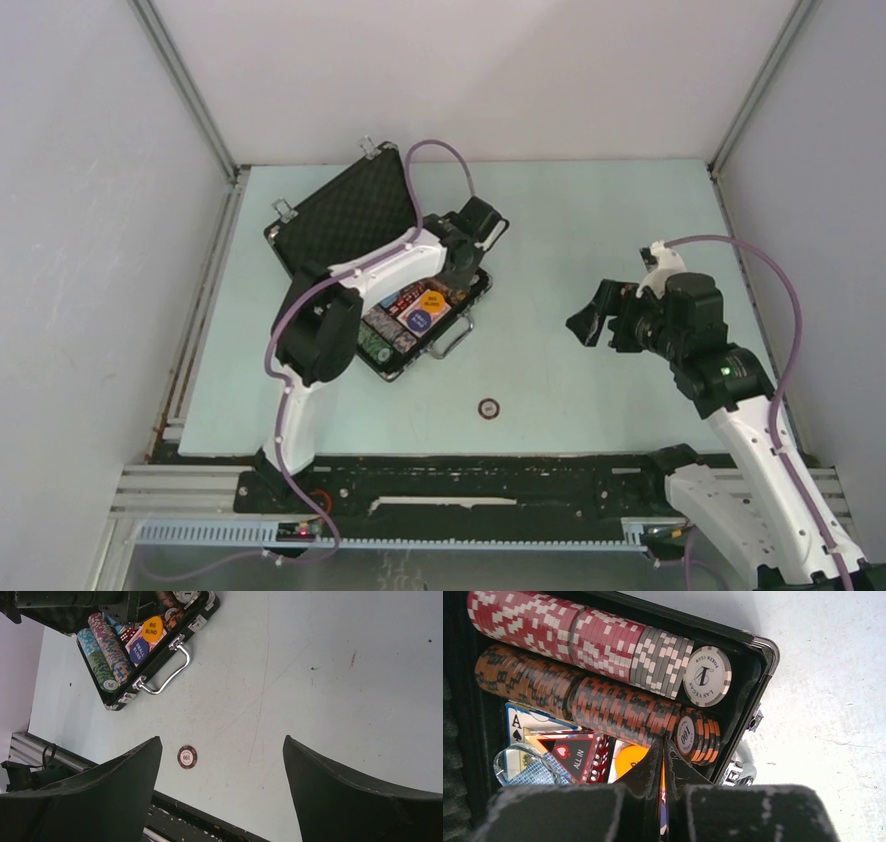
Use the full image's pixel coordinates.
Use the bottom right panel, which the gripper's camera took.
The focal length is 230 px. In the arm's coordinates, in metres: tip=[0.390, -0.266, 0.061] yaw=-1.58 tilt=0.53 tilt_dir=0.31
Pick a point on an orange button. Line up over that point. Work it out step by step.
Orange button: pixel (630, 758)
Going straight down, the gripper lands at: (674, 717)
Gap right in the picture ~ -0.032 m
Gap up in the picture ~ -0.026 m
Picture right, in the arm's axes = (cos(yaw), sin(yaw)) = (cos(-1.58), sin(-1.58)) = (-0.009, -1.000)
Picture up, in the arm's axes = (-sin(yaw), cos(yaw)) = (1.000, -0.009)
Move = gap right * picture right + gap up * picture up = -0.032 * (-0.009, -1.000) + (-0.026) * (1.000, -0.009) = (-0.026, 0.032) m
Target = tip + move = (0.390, -0.266) + (-0.026, 0.032) = (0.364, -0.234) m
Distance to move = sqrt((-0.026)**2 + 0.032**2) = 0.041 m
Lined up already (within 0.02 m)? 0.041 >= 0.02, so no
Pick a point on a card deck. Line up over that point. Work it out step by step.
Card deck: pixel (521, 724)
Going straight down, the gripper lands at: (674, 717)
Gap right in the picture ~ -0.129 m
Gap up in the picture ~ -0.004 m
Picture right, in the arm's axes = (cos(yaw), sin(yaw)) = (cos(-1.58), sin(-1.58)) = (-0.009, -1.000)
Picture up, in the arm's axes = (-sin(yaw), cos(yaw)) = (1.000, -0.009)
Move = gap right * picture right + gap up * picture up = -0.129 * (-0.009, -1.000) + (-0.004) * (1.000, -0.009) = (-0.003, 0.129) m
Target = tip + move = (0.390, -0.266) + (-0.003, 0.129) = (0.387, -0.137) m
Distance to move = sqrt((-0.003)**2 + 0.129**2) = 0.129 m
Lined up already (within 0.02 m)? 0.129 >= 0.02, so no
